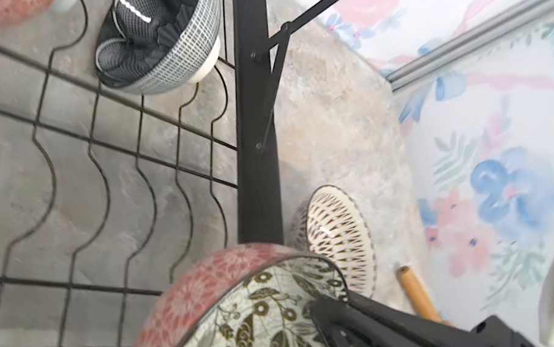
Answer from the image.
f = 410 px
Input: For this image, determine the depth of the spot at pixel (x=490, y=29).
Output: Maybe 761 millimetres.
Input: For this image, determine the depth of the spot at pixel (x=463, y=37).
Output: Maybe 786 millimetres.
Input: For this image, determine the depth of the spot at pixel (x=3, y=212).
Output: Maybe 241 millimetres.
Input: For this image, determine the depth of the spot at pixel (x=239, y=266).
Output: Maybe 163 millimetres.
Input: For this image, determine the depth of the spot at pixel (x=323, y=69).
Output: Maybe 632 millimetres.
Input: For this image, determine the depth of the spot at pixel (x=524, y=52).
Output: Maybe 738 millimetres.
